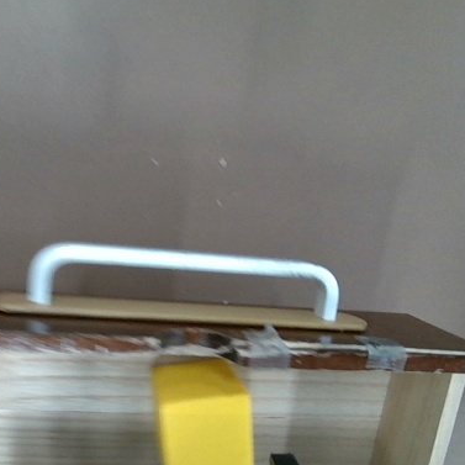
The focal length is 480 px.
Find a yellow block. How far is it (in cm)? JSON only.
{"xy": [201, 399], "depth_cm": 23.2}
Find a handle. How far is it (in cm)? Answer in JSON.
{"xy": [53, 257], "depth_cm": 23.7}
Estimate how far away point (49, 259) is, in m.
0.237
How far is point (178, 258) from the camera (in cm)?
24.6
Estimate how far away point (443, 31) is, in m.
0.372
